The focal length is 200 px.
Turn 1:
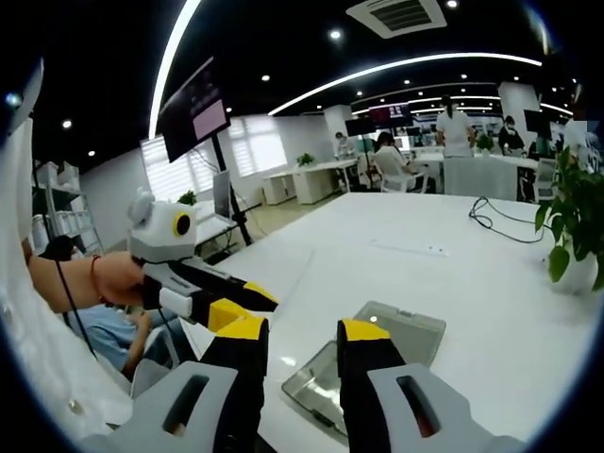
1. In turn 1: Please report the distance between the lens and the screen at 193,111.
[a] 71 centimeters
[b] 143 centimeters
a
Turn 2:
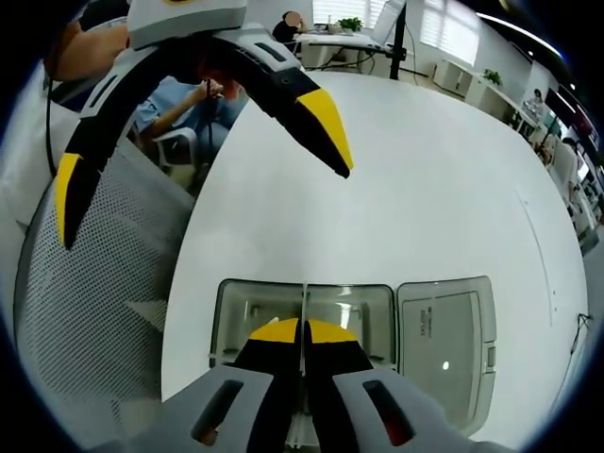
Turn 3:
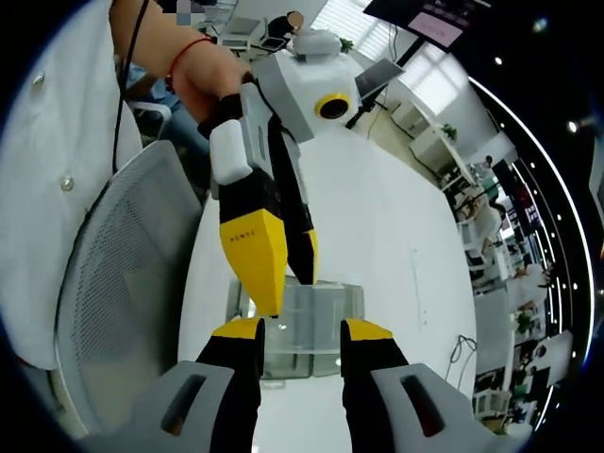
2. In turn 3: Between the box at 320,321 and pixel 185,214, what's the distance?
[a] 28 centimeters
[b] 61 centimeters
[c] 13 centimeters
a
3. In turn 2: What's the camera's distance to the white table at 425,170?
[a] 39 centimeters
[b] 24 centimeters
b
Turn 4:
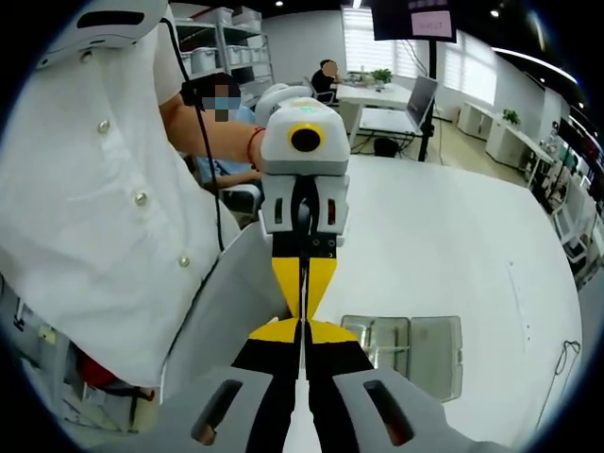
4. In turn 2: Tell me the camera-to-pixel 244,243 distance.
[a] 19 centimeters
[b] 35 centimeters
a
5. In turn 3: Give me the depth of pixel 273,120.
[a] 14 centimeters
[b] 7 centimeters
a
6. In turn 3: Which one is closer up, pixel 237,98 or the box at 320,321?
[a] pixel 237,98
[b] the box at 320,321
a
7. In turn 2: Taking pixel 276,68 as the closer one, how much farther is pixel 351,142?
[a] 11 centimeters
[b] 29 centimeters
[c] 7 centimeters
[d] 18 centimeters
d
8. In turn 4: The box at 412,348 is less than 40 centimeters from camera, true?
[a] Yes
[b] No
a
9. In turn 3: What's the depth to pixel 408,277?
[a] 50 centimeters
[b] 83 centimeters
a
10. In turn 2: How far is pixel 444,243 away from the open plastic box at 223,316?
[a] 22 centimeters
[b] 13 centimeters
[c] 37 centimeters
a
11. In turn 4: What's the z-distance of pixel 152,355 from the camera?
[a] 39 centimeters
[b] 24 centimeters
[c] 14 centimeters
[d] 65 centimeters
c
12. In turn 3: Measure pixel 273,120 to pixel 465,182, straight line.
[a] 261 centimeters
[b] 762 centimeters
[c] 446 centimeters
c
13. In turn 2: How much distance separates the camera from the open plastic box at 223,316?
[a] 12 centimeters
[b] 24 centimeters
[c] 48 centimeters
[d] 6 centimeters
a
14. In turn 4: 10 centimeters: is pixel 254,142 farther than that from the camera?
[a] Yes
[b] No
a
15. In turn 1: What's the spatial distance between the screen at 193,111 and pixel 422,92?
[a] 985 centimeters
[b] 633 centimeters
b
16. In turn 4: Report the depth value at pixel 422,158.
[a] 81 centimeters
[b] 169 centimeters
a
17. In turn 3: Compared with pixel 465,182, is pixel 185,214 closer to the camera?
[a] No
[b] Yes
b
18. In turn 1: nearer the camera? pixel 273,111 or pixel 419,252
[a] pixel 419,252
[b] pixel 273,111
a
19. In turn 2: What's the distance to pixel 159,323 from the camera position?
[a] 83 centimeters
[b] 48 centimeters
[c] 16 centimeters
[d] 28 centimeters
c
